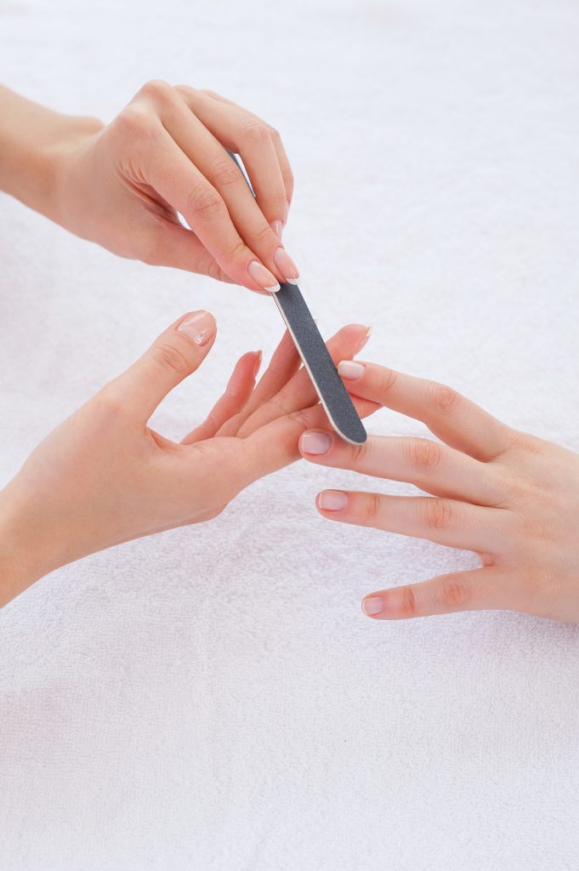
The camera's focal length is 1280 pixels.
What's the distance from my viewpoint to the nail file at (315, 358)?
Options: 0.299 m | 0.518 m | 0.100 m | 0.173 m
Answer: 0.518 m
